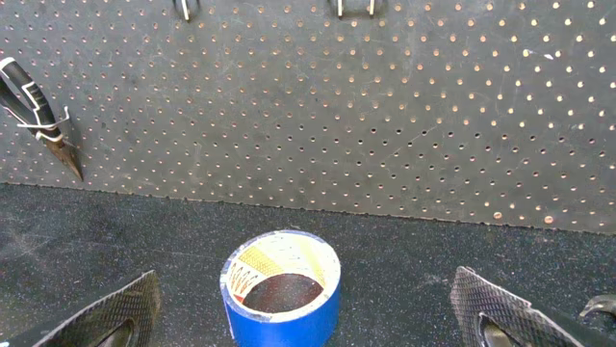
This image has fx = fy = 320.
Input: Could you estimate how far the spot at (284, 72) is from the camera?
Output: Judging by eye, the spot at (284, 72) is 0.322 meters from the camera.
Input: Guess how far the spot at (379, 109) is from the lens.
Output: From the viewpoint of this photo, the spot at (379, 109) is 0.320 meters away.
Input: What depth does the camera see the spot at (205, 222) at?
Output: Along the camera's viewing axis, the spot at (205, 222) is 0.370 meters out.
